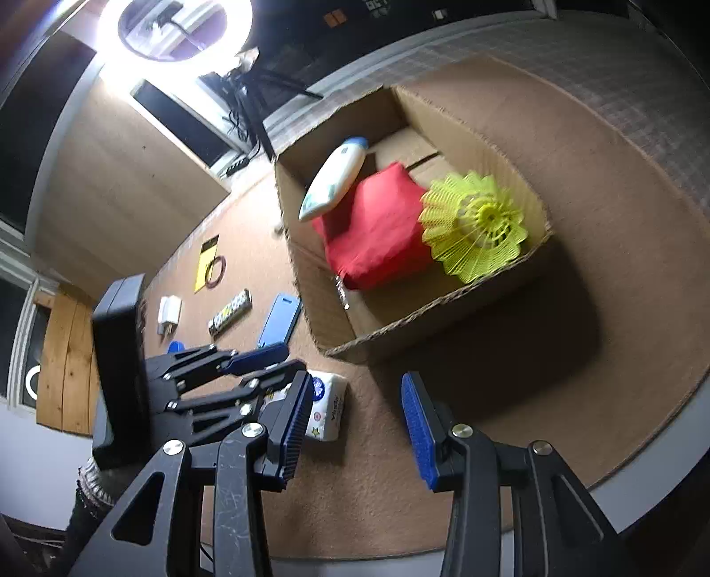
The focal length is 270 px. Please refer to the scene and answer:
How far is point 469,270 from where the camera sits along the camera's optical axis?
0.507 feet

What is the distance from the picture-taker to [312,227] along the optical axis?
0.885ft

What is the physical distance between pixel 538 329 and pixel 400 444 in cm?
13.2

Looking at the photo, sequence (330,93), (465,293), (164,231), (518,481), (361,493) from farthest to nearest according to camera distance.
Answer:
(164,231) → (330,93) → (361,493) → (465,293) → (518,481)

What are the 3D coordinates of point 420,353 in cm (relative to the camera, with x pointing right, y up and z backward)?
(4.8, -3.5, -20.2)

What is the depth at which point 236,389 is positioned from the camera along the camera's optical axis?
0.172 meters

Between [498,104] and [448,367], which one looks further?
[498,104]

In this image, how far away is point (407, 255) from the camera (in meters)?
0.178

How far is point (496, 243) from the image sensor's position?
15.3cm

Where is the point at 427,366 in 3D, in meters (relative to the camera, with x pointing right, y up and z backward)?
(0.053, -0.044, -0.196)

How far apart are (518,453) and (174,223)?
2.086 feet

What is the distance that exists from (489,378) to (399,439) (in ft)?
0.263

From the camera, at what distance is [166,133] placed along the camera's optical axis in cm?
32.7

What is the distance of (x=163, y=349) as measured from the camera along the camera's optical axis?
0.413m

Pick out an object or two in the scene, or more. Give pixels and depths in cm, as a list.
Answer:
- white charger (169, 313): 39.0 cm

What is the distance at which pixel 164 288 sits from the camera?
1.604 ft

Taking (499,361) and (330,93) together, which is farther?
(330,93)

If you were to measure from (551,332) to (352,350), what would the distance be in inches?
5.56
